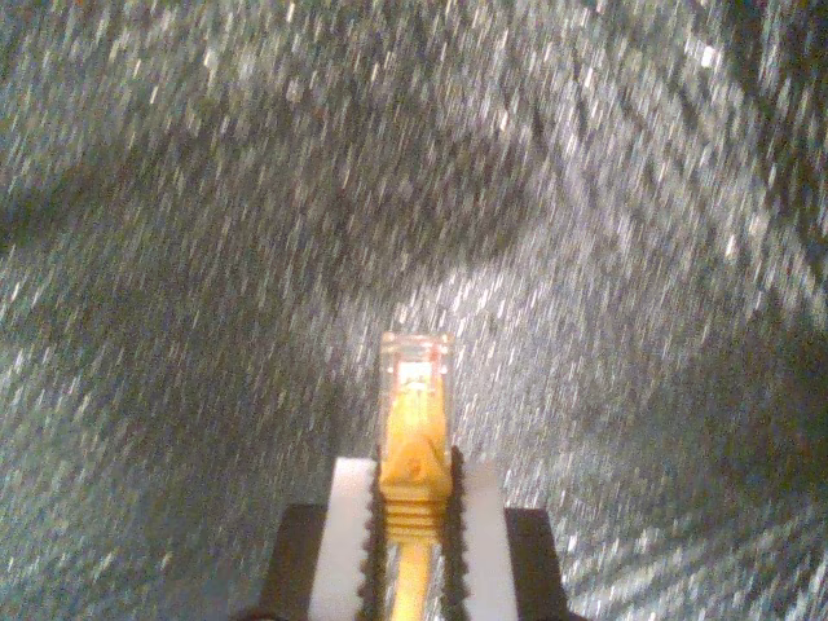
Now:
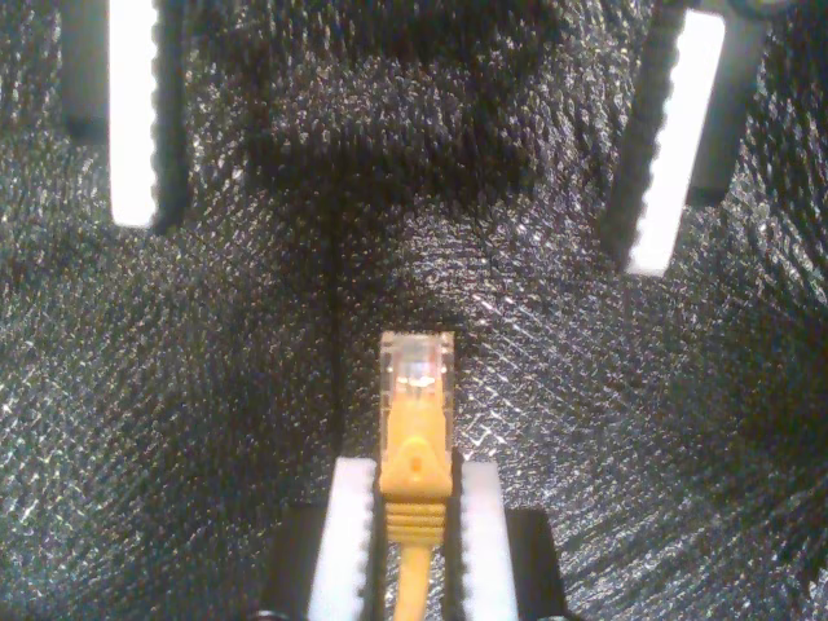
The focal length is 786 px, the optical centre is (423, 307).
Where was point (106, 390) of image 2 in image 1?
out of view
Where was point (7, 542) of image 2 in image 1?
out of view
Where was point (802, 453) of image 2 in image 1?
[778, 488]
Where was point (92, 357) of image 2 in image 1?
out of view
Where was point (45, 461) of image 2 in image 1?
out of view
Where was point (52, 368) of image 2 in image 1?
out of view
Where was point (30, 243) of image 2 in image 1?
out of view
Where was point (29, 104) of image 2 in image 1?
out of view
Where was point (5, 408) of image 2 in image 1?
out of view
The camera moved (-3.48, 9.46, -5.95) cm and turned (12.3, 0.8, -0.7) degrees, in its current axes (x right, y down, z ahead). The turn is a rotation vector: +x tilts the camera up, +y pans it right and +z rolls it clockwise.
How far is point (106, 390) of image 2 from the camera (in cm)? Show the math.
Same point in image 1: out of view, so can't triangulate
Depth ≈ 42.2 cm
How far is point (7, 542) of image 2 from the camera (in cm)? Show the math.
Same point in image 1: out of view, so can't triangulate
Depth ≈ 42.0 cm
